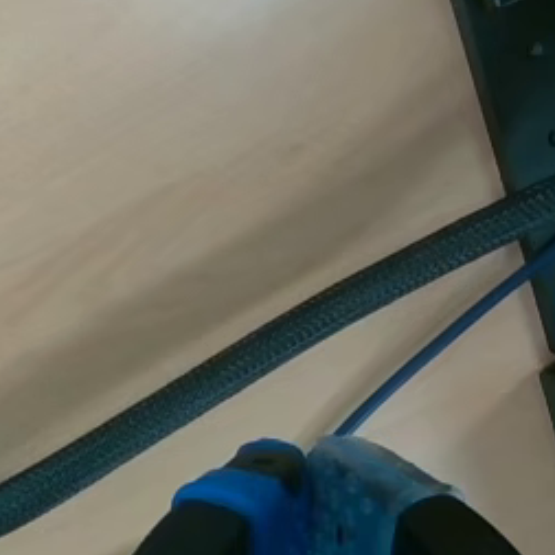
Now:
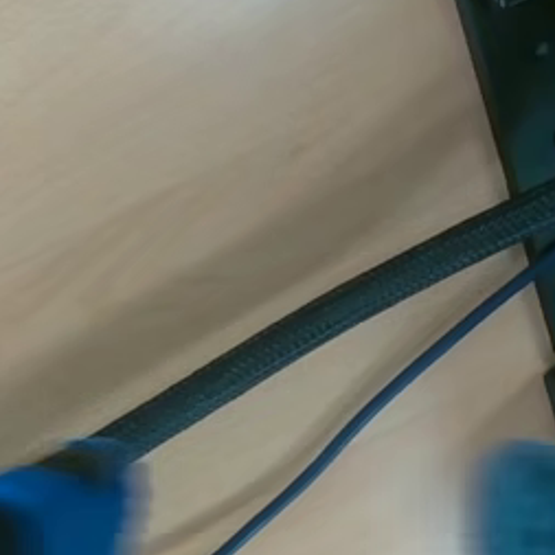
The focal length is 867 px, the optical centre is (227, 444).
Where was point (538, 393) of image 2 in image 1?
[534, 391]
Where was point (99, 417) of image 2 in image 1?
[97, 414]
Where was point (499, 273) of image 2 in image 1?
[494, 271]
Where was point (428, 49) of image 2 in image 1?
[424, 49]
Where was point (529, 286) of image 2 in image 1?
[525, 284]
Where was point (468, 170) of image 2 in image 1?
[463, 168]
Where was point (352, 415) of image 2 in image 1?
[348, 414]
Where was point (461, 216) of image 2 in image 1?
[457, 215]
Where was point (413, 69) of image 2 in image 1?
[409, 68]
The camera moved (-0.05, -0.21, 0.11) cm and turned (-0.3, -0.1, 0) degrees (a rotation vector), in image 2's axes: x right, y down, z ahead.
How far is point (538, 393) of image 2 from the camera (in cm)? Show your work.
Match in image 1: (534, 391)
Lens distortion: small
Corrected for the turn = (534, 391) rotated by (0.3, 0.1, 0) degrees = (536, 386)
Disparity in y = 386 - 393 = -7 px, too small to triangulate
Estimated depth ≈ 33.6 cm
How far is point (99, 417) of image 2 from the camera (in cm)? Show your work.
Match in image 1: (97, 414)
Lens distortion: small
Corrected for the turn = (97, 414) rotated by (0.3, 0.1, 0) degrees = (99, 409)
Disparity in y = 409 - 417 = -8 px, too small to triangulate
Estimated depth ≈ 29.9 cm
